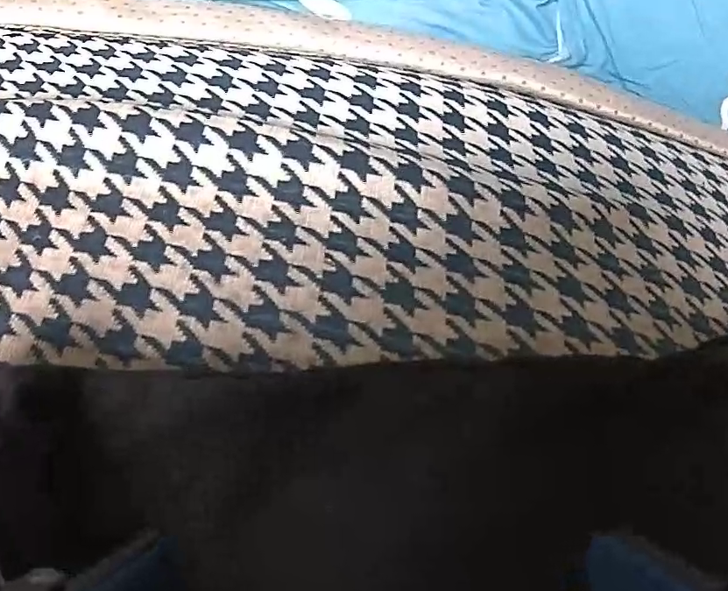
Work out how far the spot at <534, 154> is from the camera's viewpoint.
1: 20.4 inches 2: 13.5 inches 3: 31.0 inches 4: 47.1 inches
2

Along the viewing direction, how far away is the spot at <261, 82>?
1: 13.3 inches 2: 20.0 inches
1

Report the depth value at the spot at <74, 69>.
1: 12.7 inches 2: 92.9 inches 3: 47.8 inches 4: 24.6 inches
1

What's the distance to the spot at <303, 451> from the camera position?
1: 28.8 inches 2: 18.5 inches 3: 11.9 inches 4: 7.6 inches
4

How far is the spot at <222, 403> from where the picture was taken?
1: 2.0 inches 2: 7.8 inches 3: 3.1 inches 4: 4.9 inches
2

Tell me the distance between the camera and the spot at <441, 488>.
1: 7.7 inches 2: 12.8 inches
1

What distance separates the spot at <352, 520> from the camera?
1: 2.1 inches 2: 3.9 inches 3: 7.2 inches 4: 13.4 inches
3

